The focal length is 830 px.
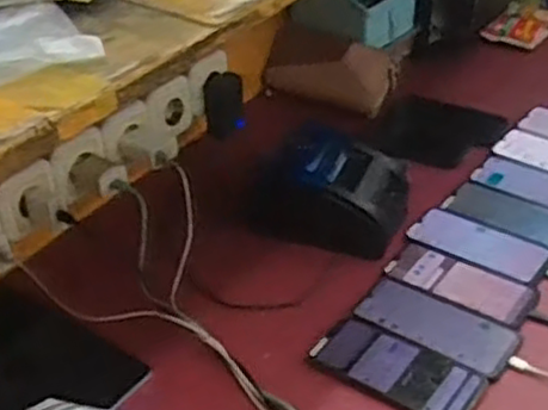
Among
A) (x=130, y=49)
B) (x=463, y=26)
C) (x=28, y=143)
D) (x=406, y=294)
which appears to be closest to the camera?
(x=28, y=143)

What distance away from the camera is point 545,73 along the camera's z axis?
4.673ft

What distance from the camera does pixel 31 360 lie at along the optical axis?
3.552ft

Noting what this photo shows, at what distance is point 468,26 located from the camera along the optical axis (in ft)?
4.760

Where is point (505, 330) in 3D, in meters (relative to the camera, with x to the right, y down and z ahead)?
(0.247, 0.134, 0.885)

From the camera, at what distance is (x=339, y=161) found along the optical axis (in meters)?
1.034

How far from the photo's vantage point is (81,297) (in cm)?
105.3

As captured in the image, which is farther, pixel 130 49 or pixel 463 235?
pixel 463 235

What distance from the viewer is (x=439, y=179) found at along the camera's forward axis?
114.5 cm

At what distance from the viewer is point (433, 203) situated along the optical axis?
42.62 inches

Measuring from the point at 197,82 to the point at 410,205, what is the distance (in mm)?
333

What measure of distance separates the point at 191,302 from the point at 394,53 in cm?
63.0

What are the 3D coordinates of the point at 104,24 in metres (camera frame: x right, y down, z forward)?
(-0.114, -0.122, 0.558)

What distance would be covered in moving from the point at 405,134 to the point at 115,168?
0.451 m

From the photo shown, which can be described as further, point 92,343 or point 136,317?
point 92,343

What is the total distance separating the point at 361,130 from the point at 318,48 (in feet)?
0.600

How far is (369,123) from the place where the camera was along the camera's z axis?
1221mm

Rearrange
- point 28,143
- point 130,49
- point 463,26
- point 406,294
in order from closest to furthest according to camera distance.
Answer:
1. point 28,143
2. point 130,49
3. point 406,294
4. point 463,26

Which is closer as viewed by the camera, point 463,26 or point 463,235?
point 463,235

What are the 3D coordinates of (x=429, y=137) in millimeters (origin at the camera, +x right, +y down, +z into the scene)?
(228, -99, 1227)

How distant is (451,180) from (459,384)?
0.388 meters

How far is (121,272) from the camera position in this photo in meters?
1.020

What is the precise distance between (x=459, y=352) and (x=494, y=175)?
35.6cm
